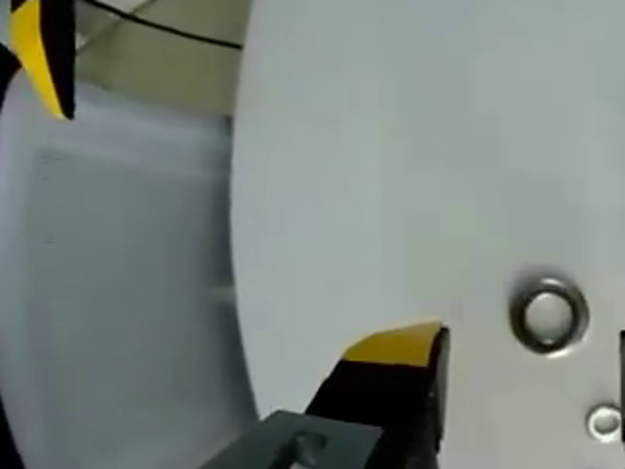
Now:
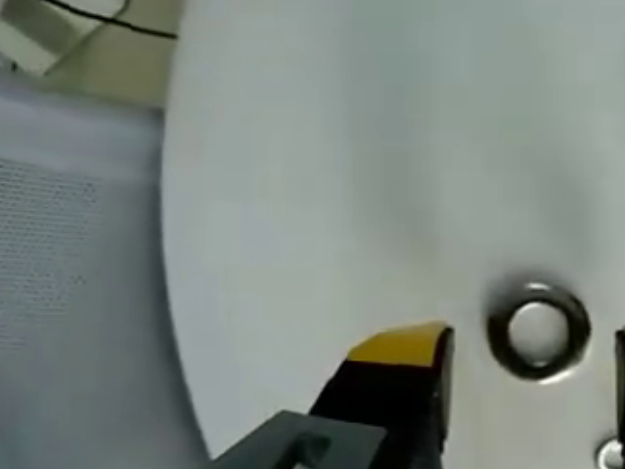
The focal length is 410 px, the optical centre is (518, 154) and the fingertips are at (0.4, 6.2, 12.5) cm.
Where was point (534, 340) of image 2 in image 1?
[545, 322]
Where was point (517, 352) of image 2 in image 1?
[532, 331]
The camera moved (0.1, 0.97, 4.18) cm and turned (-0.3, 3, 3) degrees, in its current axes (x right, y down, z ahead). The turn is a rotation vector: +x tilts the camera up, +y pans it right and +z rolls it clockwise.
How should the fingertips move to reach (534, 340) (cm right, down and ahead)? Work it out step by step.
In image 1: (545, 322)
Lens distortion: large, but it mostly cancels out here
Without the rotation = (545, 322) rotated by (0.3, -3, -3) degrees = (532, 318)
Parallax in y = 318 − 340 = -22 px
Pixels from centre = 318 − 154 = 164 px
Depth = (focal length × move down − pixels from centre × move ahead) / parallax = (410 × 0.97 − 164 × 4.18) / (-22) = (397.7 − 685.52) / (-22) = -287.82 / (-22) = 13.1 cm
Right of the camera ≈ 0.6 cm
Down from the camera ≈ 6.4 cm
Offset = (right, down, depth) − fingertips = (0.6, 6.4, 13.1) − (0.4, 6.2, 12.5) = (0.2, 0.2, 0.6) cm
Between the fingers? maybe
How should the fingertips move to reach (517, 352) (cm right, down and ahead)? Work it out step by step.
In image 1: (532, 331)
Lens distortion: large, but it mostly cancels out here
Without the rotation = (532, 331) rotated by (0.3, -3, -3) degrees = (520, 328)
Parallax in y = 328 − 352 = -24 px
Pixels from centre = 328 − 154 = 174 px
Depth = (focal length × move down − pixels from centre × move ahead) / parallax = (410 × 0.97 − 174 × 4.18) / (-24) = (397.7 − 727.32) / (-24) = -329.62 / (-24) = 13.7 cm
Right of the camera ≈ 0.0 cm
Down from the camera ≈ 7.2 cm
Offset = (right, down, depth) − fingertips = (0.0, 7.2, 13.7) − (0.4, 6.2, 12.5) = (-0.4, 1.0, 1.2) cm
Between the fingers? maybe
